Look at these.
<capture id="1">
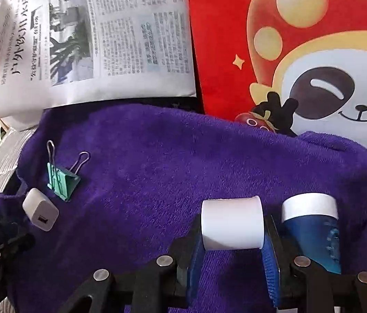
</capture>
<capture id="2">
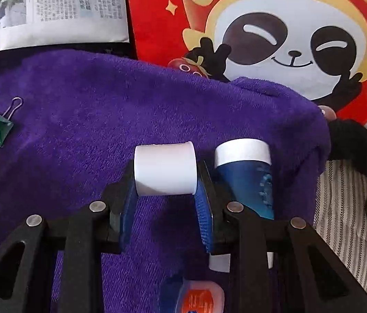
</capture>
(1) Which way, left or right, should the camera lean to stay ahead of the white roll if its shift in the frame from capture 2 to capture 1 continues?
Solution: right
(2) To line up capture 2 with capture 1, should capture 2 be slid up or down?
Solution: down
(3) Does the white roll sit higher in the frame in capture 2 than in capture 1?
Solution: yes
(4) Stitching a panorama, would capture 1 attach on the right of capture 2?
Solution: no
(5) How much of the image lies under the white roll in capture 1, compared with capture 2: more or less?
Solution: less
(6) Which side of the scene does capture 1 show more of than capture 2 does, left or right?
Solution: left
